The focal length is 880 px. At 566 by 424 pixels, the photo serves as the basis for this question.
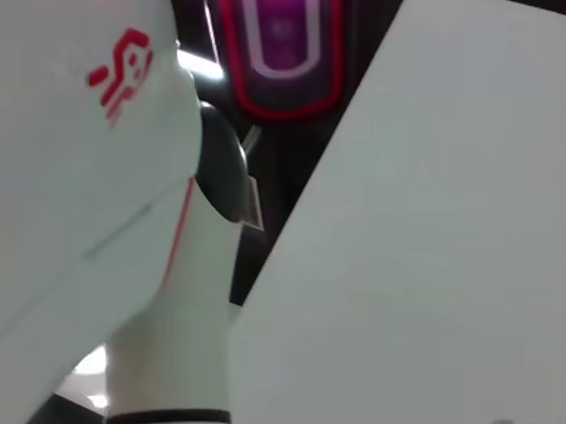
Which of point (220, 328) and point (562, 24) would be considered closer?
point (220, 328)

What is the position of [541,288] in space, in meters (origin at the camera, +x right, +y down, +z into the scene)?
(0.232, 0.069, 0.792)

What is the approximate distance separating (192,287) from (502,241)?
0.455 meters

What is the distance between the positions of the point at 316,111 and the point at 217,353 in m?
0.165

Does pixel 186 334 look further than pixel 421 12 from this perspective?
No

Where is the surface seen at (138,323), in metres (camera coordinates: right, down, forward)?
(-0.071, 0.055, 0.429)

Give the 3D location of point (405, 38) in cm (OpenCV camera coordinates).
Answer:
(12.7, -17.9, 92.7)

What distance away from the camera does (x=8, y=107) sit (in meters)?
0.238

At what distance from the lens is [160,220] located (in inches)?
14.93

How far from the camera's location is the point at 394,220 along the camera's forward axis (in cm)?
83.3

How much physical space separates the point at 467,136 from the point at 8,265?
657 mm

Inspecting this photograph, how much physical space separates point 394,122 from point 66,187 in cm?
62.9

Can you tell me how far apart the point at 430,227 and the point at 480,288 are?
0.245 ft

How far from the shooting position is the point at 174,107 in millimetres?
331

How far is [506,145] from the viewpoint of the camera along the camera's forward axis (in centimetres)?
86.0

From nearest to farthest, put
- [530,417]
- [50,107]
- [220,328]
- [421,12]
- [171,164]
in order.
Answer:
[50,107]
[171,164]
[220,328]
[530,417]
[421,12]

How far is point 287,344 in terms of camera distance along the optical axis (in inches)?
30.85

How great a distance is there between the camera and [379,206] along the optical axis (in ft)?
2.757

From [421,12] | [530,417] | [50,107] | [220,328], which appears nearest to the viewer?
[50,107]

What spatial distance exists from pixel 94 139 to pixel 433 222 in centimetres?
58.0

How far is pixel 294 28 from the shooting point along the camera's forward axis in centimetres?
29.7

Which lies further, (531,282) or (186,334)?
(531,282)

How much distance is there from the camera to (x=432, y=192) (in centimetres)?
84.4
